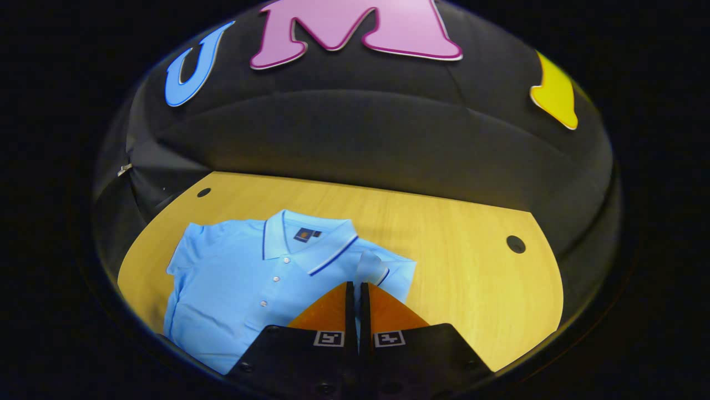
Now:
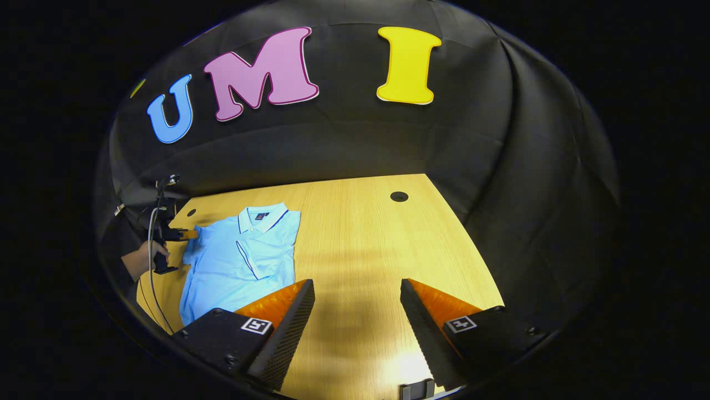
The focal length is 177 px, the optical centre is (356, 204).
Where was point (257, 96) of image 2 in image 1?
[343, 34]
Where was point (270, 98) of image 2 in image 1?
[369, 39]
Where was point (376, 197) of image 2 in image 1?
[490, 240]
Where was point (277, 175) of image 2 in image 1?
[343, 169]
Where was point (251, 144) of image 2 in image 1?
[314, 110]
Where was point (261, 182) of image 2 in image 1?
[313, 173]
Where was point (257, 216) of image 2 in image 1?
[299, 234]
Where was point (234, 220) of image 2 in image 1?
[257, 228]
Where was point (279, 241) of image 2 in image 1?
hidden
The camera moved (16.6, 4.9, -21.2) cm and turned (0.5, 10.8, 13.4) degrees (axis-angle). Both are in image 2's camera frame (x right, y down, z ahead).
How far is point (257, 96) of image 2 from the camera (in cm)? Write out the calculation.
Same point in image 1: (343, 34)
Lens distortion: too large to triangulate
Depth by eye ≈ 35.8 cm
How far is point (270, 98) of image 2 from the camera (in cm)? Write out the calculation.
Same point in image 1: (369, 39)
Lens distortion: too large to triangulate
Depth by eye ≈ 37.1 cm
